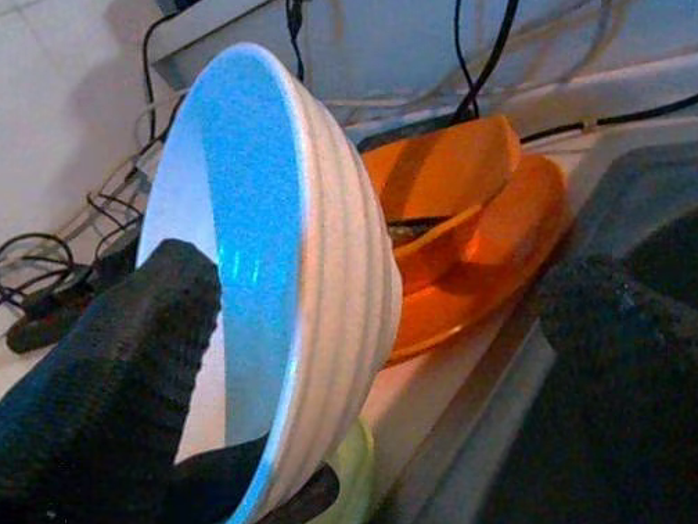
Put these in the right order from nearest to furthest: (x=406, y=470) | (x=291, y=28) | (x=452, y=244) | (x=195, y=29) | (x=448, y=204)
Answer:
(x=406, y=470) → (x=452, y=244) → (x=448, y=204) → (x=291, y=28) → (x=195, y=29)

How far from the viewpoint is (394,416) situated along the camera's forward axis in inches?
11.50

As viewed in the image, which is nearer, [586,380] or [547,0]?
[586,380]

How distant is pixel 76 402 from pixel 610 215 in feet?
1.139

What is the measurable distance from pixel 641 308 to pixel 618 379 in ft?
0.036

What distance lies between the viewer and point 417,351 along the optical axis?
0.314 m

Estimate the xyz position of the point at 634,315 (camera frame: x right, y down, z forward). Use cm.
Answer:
(4.1, 0.7, 7.9)

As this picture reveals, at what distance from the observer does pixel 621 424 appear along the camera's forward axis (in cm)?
8.1

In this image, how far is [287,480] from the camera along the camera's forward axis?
0.149 metres

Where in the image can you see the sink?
[679, 252]

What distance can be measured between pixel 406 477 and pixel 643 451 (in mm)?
191

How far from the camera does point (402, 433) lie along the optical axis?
28.0cm

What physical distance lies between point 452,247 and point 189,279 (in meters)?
0.263

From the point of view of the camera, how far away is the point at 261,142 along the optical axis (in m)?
0.231

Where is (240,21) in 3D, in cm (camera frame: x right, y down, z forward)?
(-13.1, -29.1, 65.6)

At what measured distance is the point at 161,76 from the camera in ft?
2.644

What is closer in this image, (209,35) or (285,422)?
(285,422)

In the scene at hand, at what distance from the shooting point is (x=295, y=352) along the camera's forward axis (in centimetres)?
13.4
